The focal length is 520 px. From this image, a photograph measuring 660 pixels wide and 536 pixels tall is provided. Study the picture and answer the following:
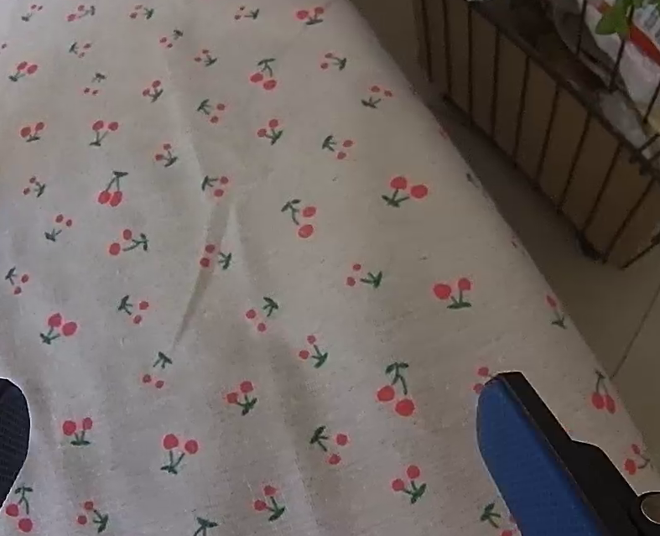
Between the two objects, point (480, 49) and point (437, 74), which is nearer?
point (480, 49)

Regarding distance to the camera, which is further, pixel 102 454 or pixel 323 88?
pixel 323 88

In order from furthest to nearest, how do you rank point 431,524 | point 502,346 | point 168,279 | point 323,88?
point 323,88, point 168,279, point 502,346, point 431,524

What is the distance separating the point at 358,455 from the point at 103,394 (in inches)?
3.98

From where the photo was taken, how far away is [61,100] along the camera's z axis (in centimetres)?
28.9

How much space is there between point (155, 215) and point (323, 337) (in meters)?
0.09

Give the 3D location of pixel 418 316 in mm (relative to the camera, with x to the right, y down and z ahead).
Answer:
(32, 18, 223)

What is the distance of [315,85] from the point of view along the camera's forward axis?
270 mm

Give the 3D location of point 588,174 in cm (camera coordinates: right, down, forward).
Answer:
(19.5, -6.5, 43.3)

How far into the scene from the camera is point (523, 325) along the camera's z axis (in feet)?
0.72

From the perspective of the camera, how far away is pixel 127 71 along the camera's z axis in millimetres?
291

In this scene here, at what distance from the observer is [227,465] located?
0.21 m

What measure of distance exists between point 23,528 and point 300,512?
4.37 inches

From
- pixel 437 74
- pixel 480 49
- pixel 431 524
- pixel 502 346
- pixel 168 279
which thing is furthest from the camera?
pixel 437 74

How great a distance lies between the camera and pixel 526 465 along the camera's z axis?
0.10 m

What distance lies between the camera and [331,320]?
0.747ft

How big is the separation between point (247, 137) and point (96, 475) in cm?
15.6

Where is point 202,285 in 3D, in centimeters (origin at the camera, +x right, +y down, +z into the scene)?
(-5.0, 0.7, 24.1)

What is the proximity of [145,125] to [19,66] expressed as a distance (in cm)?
10.1

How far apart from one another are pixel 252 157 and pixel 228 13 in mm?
91

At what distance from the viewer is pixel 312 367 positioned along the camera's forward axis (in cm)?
22.2

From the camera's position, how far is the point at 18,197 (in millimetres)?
270
